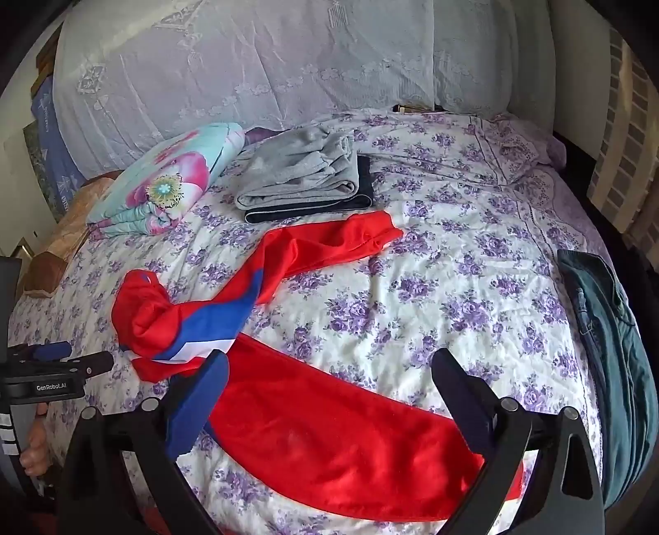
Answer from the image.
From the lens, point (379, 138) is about 22.0 in away.
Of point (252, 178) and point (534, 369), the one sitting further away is point (252, 178).
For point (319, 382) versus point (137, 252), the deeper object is point (137, 252).
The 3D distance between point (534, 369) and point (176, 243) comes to 25.6 in.
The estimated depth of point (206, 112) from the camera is 24.6 in.
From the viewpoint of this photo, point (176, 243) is 17.6 in away.
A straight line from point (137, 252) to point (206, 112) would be 20.5 in long.
